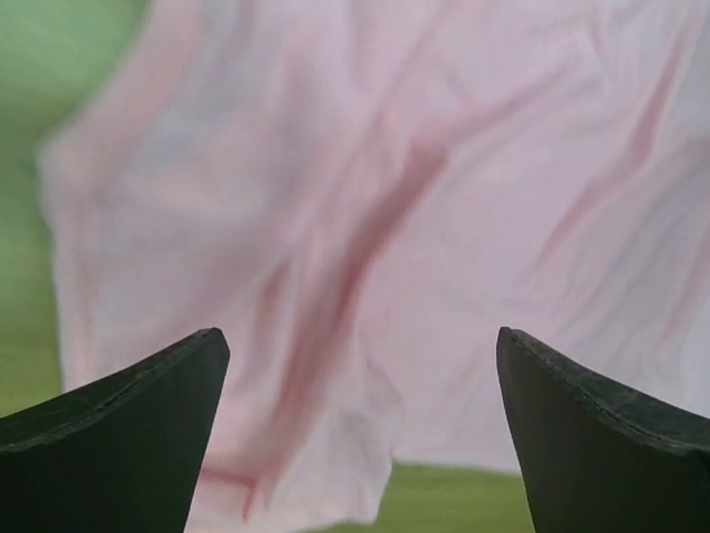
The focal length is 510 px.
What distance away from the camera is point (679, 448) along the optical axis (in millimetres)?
61

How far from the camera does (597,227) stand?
314mm

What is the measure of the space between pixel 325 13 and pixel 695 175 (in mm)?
266

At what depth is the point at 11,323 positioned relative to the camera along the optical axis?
8.84 inches

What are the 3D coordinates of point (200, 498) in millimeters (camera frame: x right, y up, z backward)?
(-85, -128, -277)

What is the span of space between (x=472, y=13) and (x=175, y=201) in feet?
0.56

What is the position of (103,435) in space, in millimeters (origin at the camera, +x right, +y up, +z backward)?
(-43, -29, -86)

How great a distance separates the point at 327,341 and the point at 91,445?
195 millimetres

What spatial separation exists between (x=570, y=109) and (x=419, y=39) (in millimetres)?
101

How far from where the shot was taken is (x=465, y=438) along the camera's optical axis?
0.33 m

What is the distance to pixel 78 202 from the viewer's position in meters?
0.22

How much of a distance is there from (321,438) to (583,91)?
0.25 metres

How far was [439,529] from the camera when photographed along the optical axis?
0.34 m

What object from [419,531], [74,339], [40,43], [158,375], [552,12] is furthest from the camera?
[419,531]

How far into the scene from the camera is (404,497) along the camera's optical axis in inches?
12.82

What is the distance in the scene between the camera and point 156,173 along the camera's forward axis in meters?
0.23

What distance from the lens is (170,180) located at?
229mm

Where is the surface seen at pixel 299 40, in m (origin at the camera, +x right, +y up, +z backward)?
(-0.024, 0.100, -0.230)

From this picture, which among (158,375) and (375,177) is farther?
(375,177)

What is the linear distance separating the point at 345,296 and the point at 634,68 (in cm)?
21.5

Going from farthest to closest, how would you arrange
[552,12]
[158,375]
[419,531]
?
[419,531]
[552,12]
[158,375]

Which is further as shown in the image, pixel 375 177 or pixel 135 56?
pixel 375 177

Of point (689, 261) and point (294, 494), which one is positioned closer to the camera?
point (294, 494)
